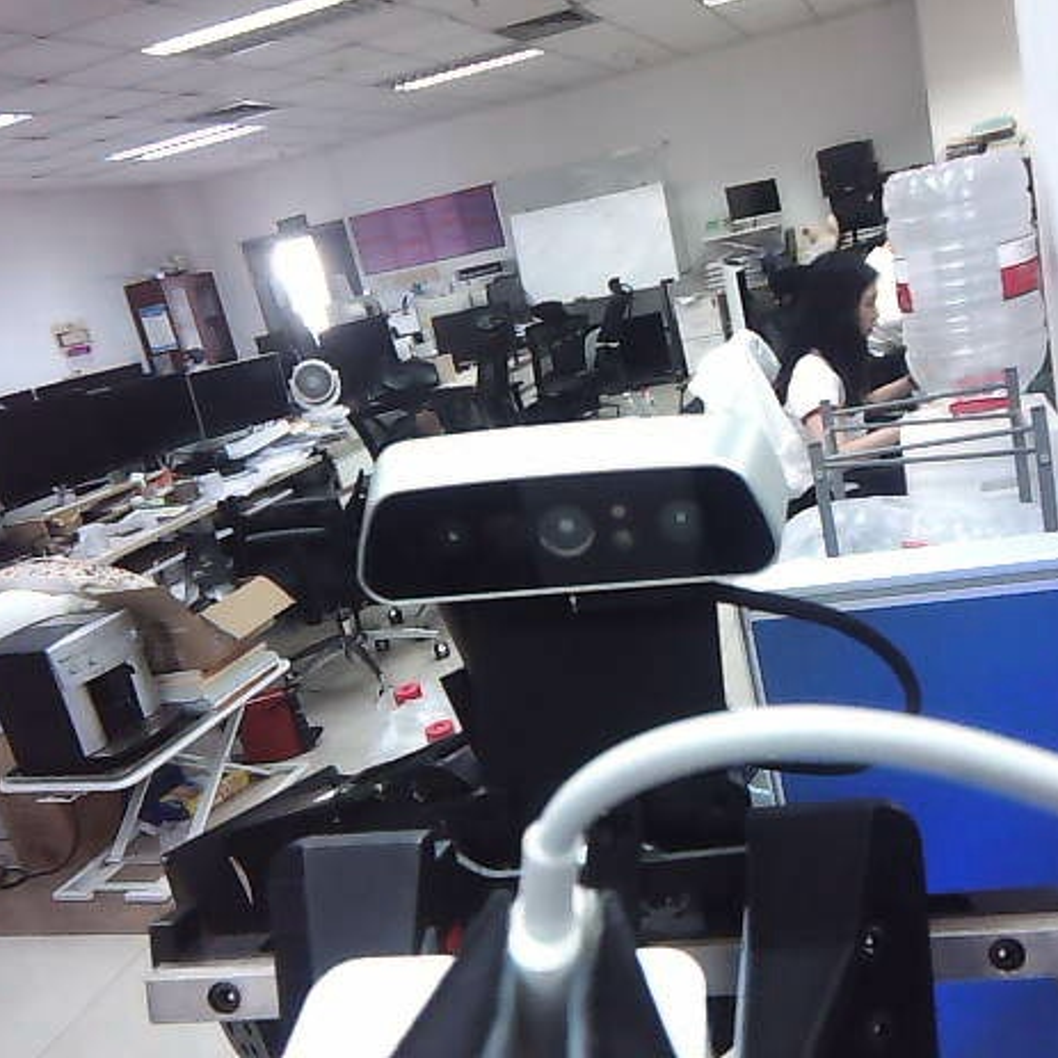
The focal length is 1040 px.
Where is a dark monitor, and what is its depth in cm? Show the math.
Pixel: (241, 394)
Edges: (195, 406), (285, 383)
Size in the image = √((285 - 195)² + (406 - 383)²) = 93 px
True size ≈ 37.6 cm
Depth = focal length · true size / size in the image = 1040 · 37.6 / 93 = 420.5 cm
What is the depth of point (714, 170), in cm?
603.1
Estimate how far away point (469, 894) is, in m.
0.202
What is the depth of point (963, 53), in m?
5.681
